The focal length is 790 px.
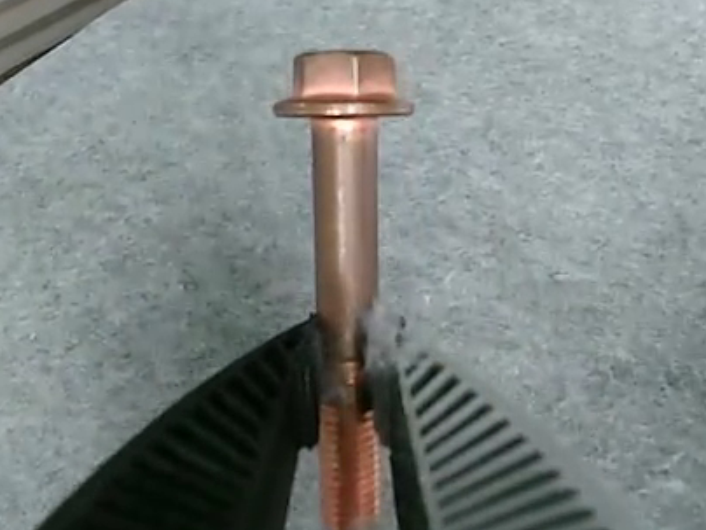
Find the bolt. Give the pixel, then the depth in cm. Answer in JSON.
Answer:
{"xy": [345, 203], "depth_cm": 12.0}

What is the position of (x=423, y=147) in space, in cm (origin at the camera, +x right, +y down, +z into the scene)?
(3.9, -6.4, 42.6)

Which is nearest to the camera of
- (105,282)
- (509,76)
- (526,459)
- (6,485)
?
(526,459)

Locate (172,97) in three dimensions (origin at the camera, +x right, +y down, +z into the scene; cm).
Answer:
(-10.7, -9.9, 46.5)

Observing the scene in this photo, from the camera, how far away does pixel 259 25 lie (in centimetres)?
50.0

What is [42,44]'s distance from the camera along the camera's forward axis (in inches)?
20.59

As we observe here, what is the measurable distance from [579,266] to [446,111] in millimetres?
125

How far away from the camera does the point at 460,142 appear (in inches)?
16.78

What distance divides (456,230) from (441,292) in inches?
1.52

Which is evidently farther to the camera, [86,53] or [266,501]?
[86,53]

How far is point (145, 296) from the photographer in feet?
1.255

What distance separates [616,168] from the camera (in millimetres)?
405

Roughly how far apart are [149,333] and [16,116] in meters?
0.184

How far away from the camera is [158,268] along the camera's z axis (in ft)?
1.285

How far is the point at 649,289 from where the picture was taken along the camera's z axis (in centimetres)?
36.1

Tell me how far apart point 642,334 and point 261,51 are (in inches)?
11.10

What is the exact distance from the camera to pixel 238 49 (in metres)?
0.487

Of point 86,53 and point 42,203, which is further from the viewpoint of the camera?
point 86,53
